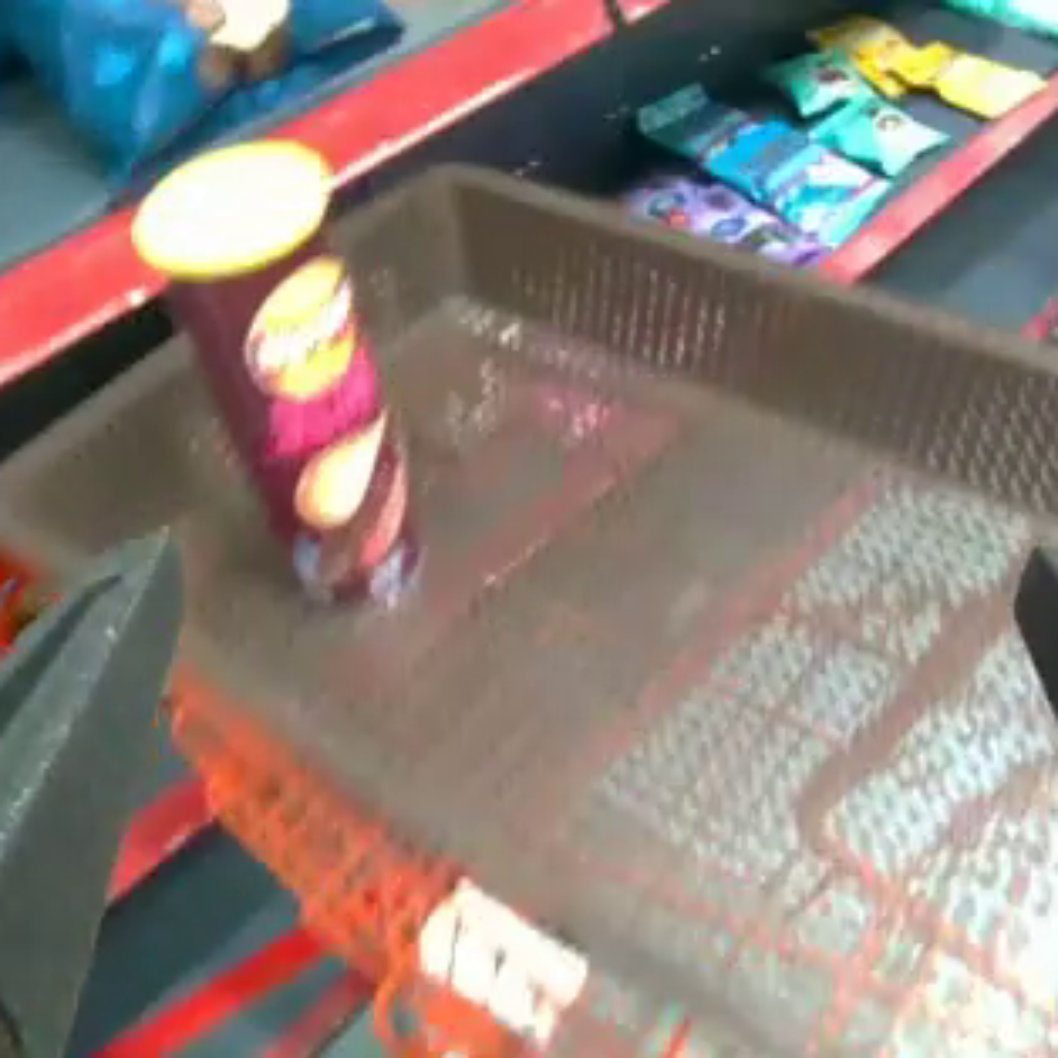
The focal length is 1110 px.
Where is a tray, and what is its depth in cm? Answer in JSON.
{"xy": [689, 712], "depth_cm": 46.7}
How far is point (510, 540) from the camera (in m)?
0.530
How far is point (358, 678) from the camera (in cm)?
48.7
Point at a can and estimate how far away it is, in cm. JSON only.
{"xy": [234, 217], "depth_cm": 36.8}
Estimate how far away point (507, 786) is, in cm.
45.0
